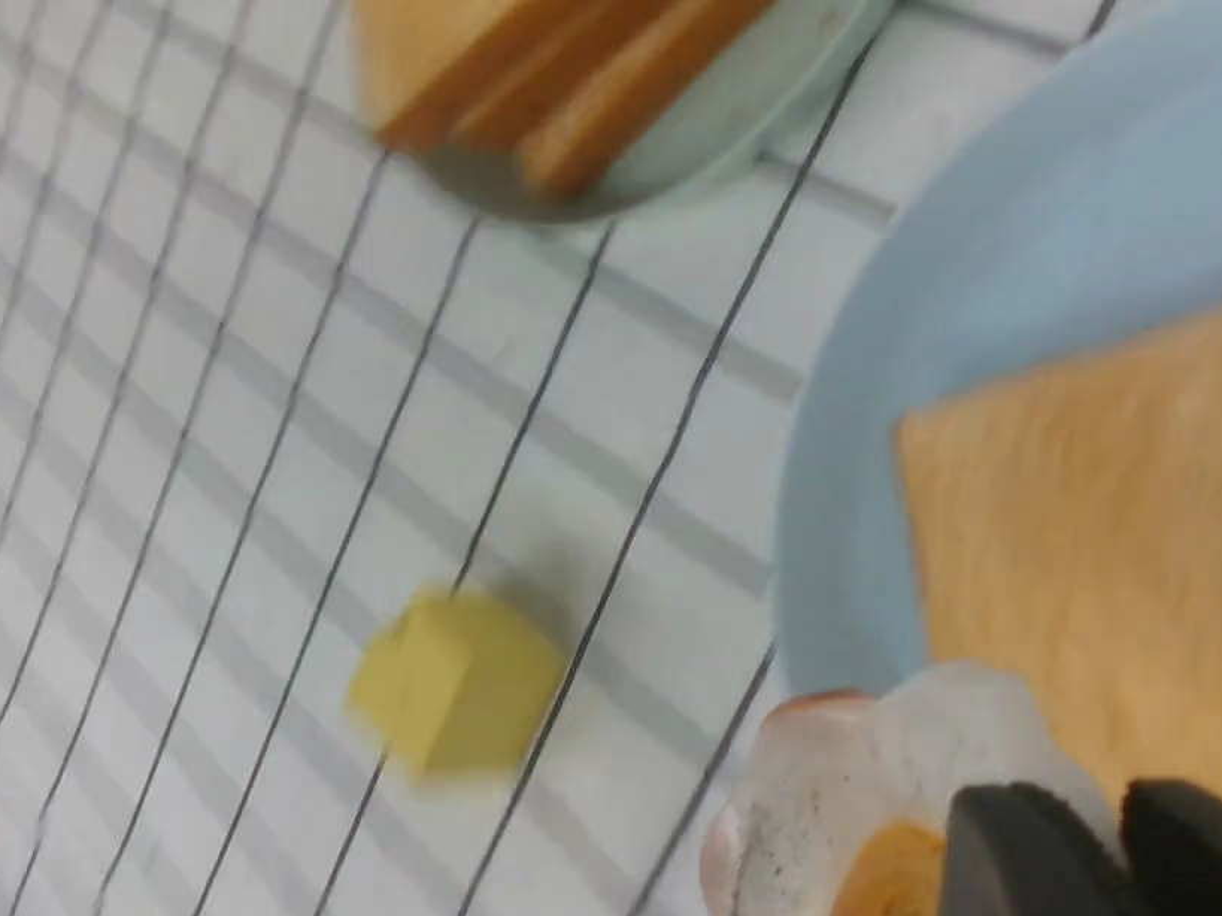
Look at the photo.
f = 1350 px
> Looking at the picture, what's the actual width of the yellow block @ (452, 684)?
0.047 meters
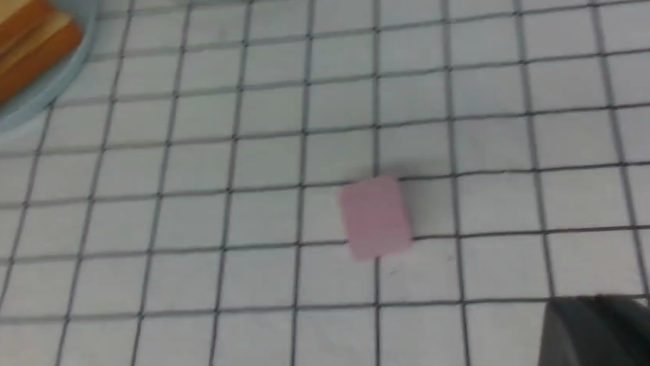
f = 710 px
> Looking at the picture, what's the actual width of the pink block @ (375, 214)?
0.035 meters
